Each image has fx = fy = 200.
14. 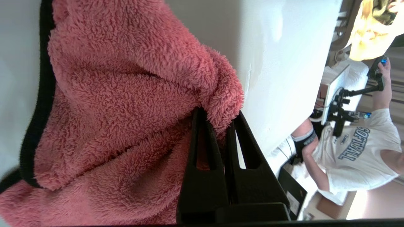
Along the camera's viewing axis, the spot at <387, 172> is 107.9 cm out.
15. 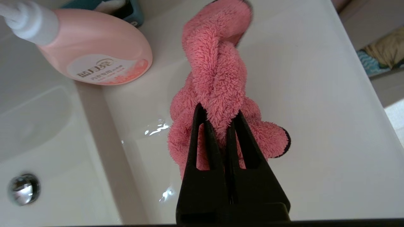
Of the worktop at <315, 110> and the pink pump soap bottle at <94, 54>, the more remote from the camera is the worktop.
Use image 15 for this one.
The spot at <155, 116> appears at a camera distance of 33.2 cm.
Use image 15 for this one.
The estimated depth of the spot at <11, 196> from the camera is 45.5 cm.
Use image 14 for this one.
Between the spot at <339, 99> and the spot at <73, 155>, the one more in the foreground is the spot at <73, 155>.
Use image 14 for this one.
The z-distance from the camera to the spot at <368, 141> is 116.4 cm.
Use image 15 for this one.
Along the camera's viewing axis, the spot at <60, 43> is 20.9 cm out.
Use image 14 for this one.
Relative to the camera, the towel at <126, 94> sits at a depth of 11.5 cm.
